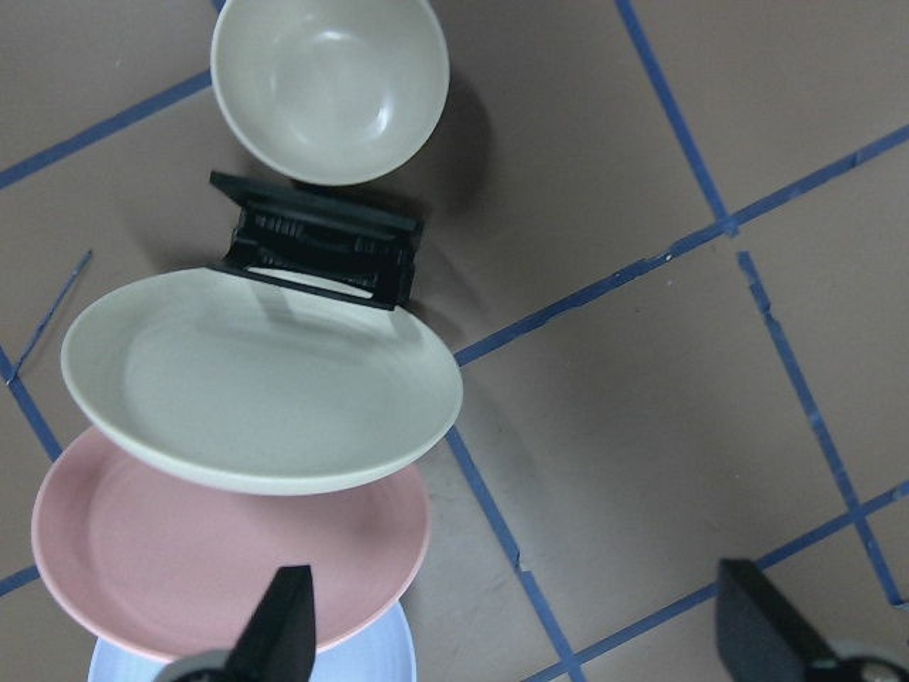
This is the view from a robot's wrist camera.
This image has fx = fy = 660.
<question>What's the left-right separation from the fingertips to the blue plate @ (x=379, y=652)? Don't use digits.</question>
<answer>Left seven centimetres.</answer>
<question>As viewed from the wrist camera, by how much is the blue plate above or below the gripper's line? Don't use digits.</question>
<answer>Down eighteen centimetres.</answer>
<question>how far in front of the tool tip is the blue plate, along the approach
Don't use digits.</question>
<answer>Twenty-seven centimetres.</answer>
